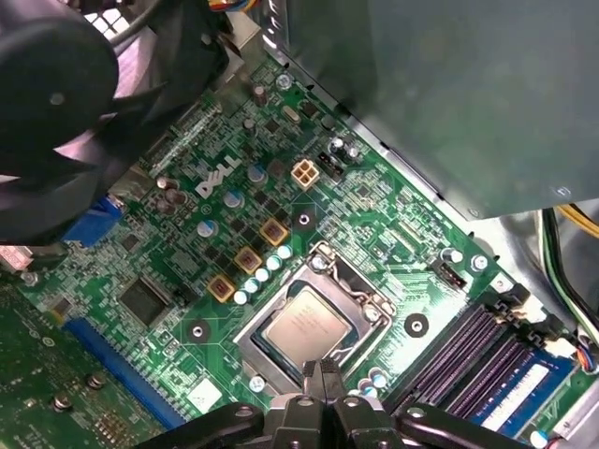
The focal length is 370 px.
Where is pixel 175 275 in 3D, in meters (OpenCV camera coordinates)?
(-0.062, 0.023, 0.183)

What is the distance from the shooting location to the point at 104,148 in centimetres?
13.1

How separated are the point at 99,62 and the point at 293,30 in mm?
105

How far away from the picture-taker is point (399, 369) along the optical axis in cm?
17.9

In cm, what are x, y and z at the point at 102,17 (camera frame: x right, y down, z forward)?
(-6.6, -7.1, 12.3)

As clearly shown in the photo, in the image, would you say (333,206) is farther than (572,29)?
Yes

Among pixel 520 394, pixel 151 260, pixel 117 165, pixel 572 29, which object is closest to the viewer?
pixel 572 29

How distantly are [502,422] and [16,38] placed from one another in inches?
7.92

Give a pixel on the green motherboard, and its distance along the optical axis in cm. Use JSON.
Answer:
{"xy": [374, 243], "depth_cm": 18.4}

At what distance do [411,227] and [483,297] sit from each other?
1.87 inches

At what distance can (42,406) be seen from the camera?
126 mm

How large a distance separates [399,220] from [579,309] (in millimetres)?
97

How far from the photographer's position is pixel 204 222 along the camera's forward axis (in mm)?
177

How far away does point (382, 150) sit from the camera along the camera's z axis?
0.20m

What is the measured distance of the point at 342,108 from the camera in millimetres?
198

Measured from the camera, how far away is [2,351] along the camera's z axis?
132 millimetres

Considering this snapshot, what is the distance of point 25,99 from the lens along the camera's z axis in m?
0.08

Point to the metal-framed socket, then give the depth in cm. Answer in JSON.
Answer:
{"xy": [314, 312], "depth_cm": 17.5}

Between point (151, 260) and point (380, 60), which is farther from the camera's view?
point (151, 260)
